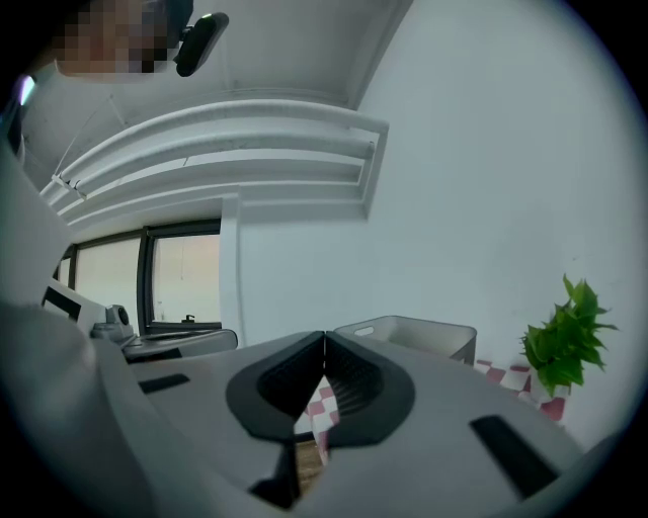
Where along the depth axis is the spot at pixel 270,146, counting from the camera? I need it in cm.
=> I'd estimate 78.8 centimetres.
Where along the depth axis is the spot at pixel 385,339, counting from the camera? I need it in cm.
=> It's roughly 52.9 centimetres from the lens.
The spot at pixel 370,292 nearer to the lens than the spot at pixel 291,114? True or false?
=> False
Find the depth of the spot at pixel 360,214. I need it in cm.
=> Looks like 115.2 centimetres.
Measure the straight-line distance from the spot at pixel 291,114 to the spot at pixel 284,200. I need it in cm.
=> Close to 53.8 centimetres.
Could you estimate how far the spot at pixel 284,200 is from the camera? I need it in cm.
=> Depth: 101.0 centimetres.
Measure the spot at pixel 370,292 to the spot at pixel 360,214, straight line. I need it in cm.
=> Around 59.0 centimetres, point to point.
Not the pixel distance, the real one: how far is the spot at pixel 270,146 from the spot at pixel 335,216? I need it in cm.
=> Just about 63.2 centimetres.
